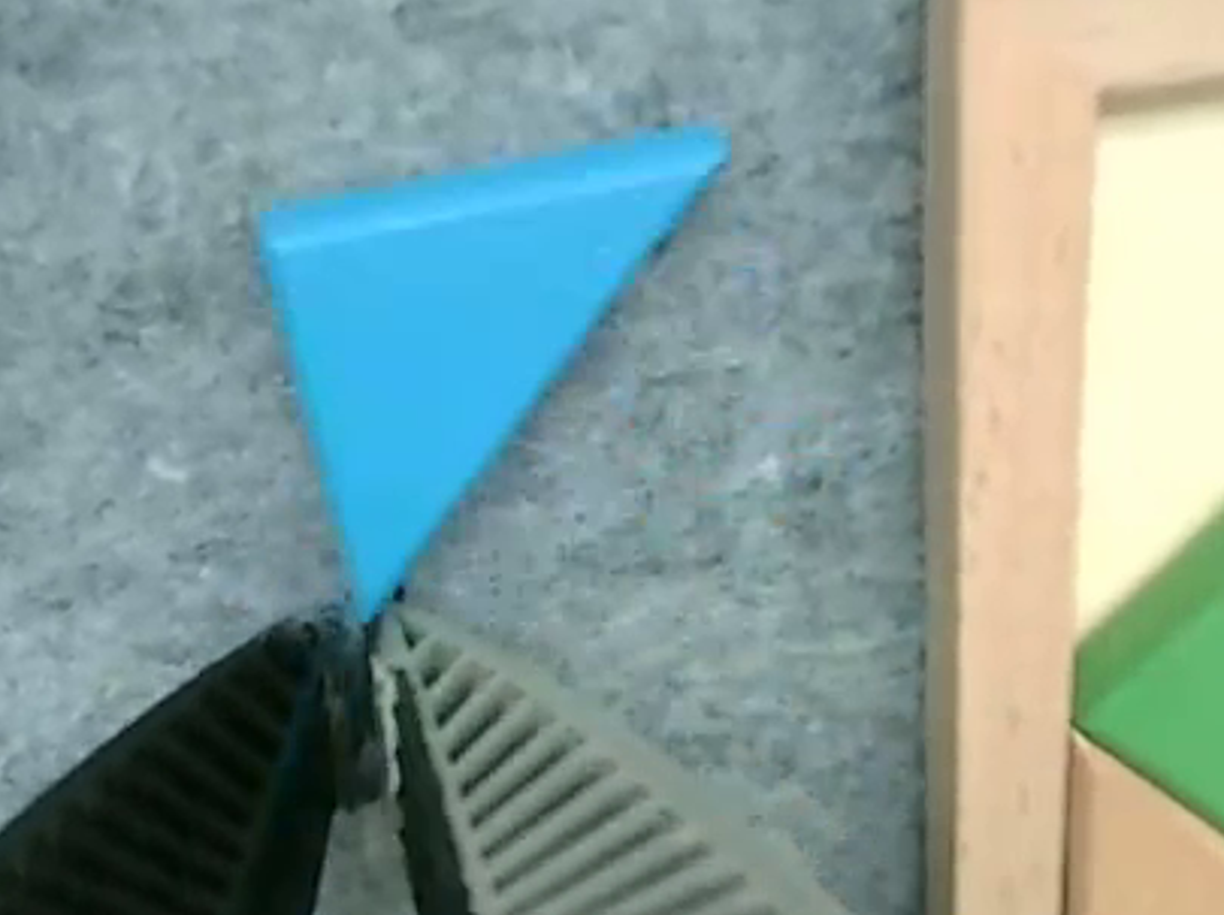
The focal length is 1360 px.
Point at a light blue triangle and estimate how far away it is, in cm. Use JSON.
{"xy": [457, 324], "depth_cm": 9.9}
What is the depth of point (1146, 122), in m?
0.101
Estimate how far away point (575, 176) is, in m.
0.097
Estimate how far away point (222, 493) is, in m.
0.117
